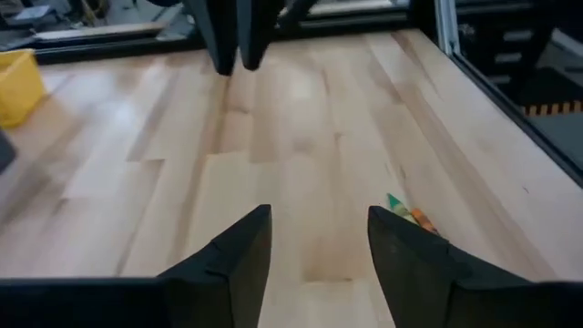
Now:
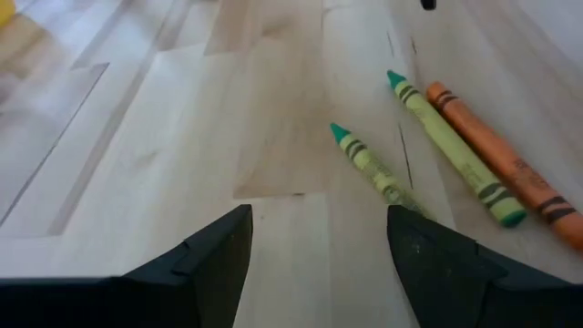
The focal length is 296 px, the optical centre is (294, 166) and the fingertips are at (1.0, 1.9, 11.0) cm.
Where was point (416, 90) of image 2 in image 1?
[409, 212]
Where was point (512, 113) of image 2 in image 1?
[468, 231]
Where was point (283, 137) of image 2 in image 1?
[329, 236]
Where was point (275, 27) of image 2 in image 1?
[304, 146]
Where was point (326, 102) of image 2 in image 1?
[353, 212]
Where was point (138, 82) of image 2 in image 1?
[197, 180]
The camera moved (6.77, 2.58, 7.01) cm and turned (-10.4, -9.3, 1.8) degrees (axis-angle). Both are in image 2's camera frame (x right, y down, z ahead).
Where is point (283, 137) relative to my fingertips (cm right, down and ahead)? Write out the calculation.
In image 1: (329, 236)
Lens distortion: small
With the camera's turn undone = (329, 236) rotated by (10.4, 9.3, -1.8) degrees = (379, 180)
Parallax in x = 379 - 283 = 96 px
Pixels from centre = 379 - 294 = 85 px
Depth = (focal length × move right - pixels from centre × move ahead) / parallax = (296 × 6.77 - 85 × 7.01) / 96 = (2003.92 - 595.85) / 96 = 1408.07 / 96 = 14.7 cm
Right of the camera = (x - centre x) × depth / focal length = (283 - 294) × 14.7 / 296 = -0.5 cm
Down from the camera = (y - centre y) × depth / focal length = (137 - 166) × 14.7 / 296 = -1.4 cm
Offset = (right, down, depth) - fingertips = (-0.5, -1.4, 14.7) - (1.0, 1.9, 11.0) = (-1.5, -3.3, 3.7) cm
Would the fingertips close on that exact spot? no
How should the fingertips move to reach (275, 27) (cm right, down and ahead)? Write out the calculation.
In image 1: (304, 146)
Lens distortion: small
With the camera's turn undone = (304, 146) rotated by (10.4, 9.3, -1.8) degrees = (352, 89)
Parallax in x = 352 - 275 = 77 px
Pixels from centre = 352 - 294 = 58 px
Depth = (focal length × move right - pixels from centre × move ahead) / parallax = (296 × 6.77 - 58 × 7.01) / 77 = (2003.92 - 406.58) / 77 = 1597.34 / 77 = 20.7 cm
Right of the camera = (x - centre x) × depth / focal length = (275 - 294) × 20.7 / 296 = -1.3 cm
Down from the camera = (y - centre y) × depth / focal length = (27 - 166) × 20.7 / 296 = -9.7 cm
Offset = (right, down, depth) - fingertips = (-1.3, -9.7, 20.7) - (1.0, 1.9, 11.0) = (-2.3, -11.6, 9.7) cm
Would the fingertips close on that exact spot? no
